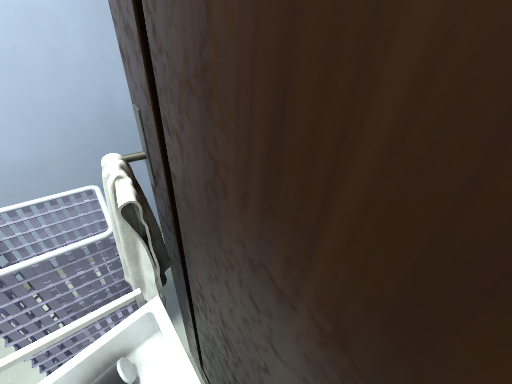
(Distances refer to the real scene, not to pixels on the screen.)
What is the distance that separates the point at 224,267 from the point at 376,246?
24.0 centimetres

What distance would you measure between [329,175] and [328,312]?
10.1 cm

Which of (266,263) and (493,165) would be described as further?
(266,263)

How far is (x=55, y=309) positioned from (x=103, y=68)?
1026 mm

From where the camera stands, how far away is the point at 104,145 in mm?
1260

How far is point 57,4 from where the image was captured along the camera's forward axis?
914 mm

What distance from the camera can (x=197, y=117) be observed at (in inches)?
9.43

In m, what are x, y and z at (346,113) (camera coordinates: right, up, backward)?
(0.041, 0.036, -0.107)

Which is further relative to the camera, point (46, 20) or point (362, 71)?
point (46, 20)

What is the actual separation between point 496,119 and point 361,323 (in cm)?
12.4

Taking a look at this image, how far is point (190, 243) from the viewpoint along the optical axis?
17.28 inches

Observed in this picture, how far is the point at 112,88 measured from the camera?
1.161 metres

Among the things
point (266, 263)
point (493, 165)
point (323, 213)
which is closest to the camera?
point (493, 165)

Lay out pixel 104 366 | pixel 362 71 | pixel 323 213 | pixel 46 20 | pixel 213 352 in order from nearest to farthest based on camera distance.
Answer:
pixel 362 71 < pixel 323 213 < pixel 104 366 < pixel 213 352 < pixel 46 20

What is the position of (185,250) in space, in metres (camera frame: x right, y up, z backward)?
(-0.150, -0.125, -0.497)

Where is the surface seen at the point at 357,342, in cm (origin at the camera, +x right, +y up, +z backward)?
(6.5, -9.6, -14.8)

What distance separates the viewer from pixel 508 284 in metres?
0.079

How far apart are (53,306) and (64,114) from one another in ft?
2.781

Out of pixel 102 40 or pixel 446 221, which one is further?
pixel 102 40

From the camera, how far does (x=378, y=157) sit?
10.1cm

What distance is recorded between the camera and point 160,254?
613mm

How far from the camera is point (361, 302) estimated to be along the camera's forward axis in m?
0.135

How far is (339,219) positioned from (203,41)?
0.171 m
